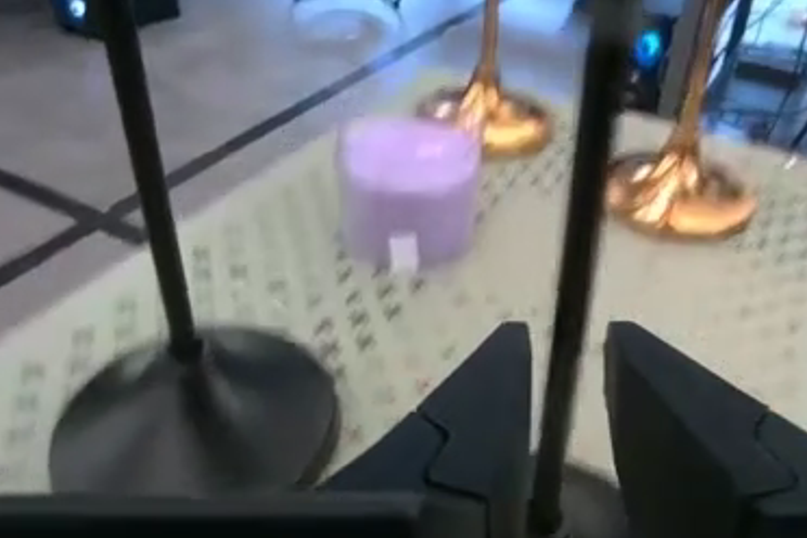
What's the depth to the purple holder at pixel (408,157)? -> 24.3 cm
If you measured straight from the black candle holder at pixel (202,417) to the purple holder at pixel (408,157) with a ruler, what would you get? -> 11.1 cm
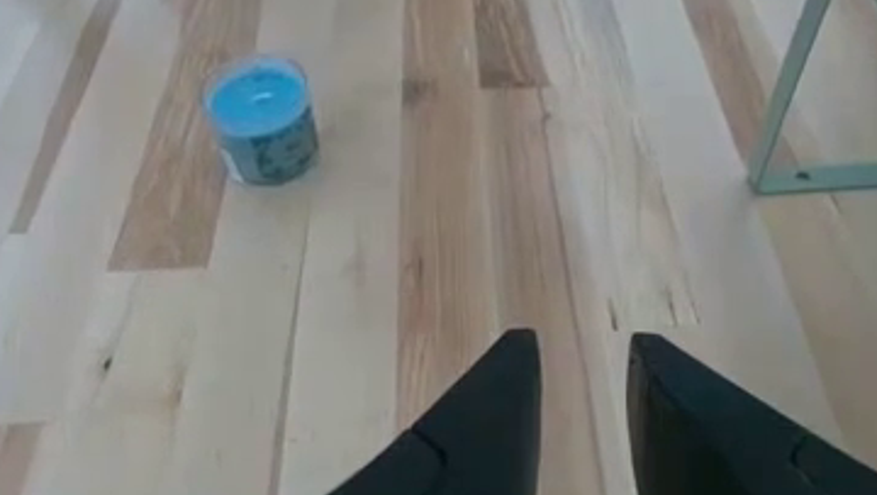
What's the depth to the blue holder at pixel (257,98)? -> 37.9 cm
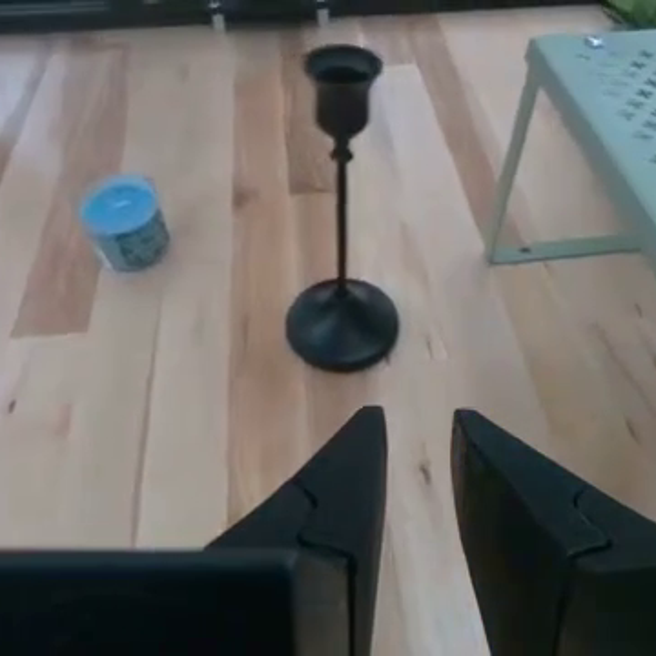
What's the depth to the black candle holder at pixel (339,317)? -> 35.0 cm
